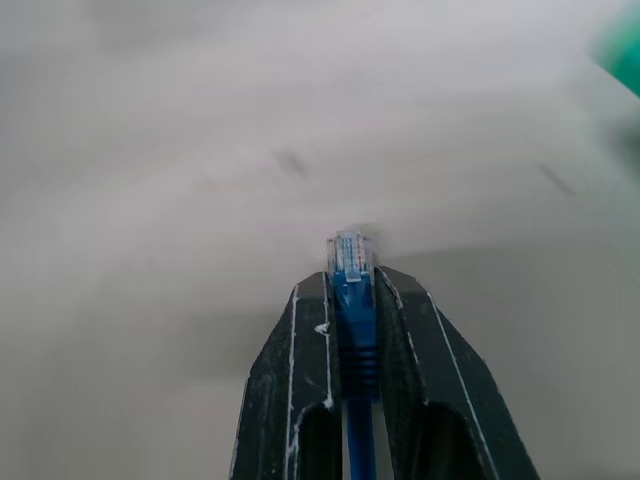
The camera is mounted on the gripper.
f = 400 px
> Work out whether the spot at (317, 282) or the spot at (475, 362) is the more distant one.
spot at (317, 282)
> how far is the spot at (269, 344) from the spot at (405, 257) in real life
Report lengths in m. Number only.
0.049
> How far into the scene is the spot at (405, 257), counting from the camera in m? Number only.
0.104
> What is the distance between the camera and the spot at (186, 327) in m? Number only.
0.098
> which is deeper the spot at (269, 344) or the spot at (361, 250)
spot at (361, 250)
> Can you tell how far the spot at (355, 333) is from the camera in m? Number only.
0.087
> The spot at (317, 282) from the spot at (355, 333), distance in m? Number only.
0.014
